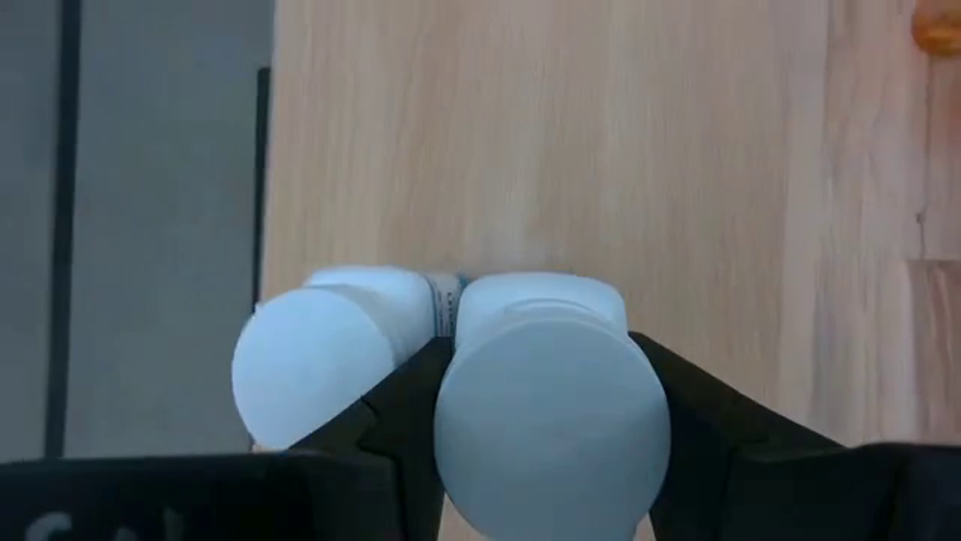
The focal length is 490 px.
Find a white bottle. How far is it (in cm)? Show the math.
Position in the image: (551, 423)
Opposite edges: (437, 407), (667, 407)
Span in pixels = 667 - 437 = 230 px
Actual span: about 3.7 cm
Distance = focal length * actual span / span in pixels = 490 * 3.7 / 230 = 7.9 cm
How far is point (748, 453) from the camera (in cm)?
5.9
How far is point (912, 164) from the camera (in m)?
0.282
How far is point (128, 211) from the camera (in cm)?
129.6
